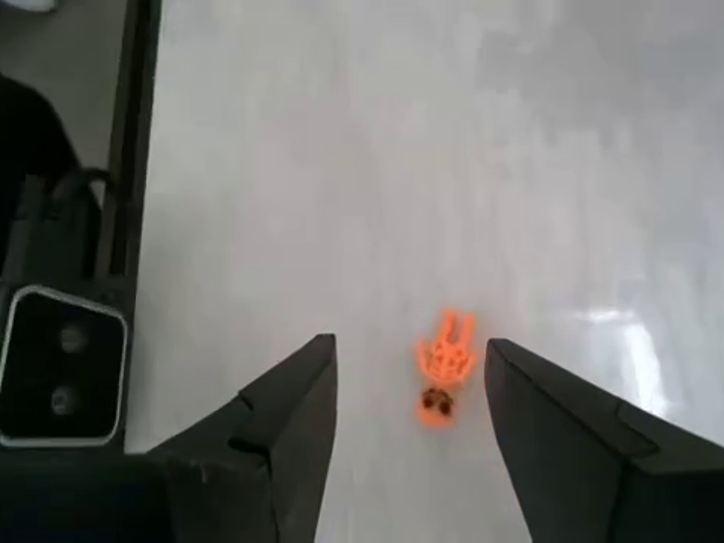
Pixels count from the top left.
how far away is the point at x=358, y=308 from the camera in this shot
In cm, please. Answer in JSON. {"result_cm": 16.7}
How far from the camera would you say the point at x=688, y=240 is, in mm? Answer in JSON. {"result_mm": 155}
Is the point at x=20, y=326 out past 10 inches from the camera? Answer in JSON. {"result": false}
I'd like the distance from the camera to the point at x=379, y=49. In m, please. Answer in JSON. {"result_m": 0.203}
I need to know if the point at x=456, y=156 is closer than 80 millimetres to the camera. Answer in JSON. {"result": false}
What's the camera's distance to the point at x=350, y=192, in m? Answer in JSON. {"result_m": 0.183}
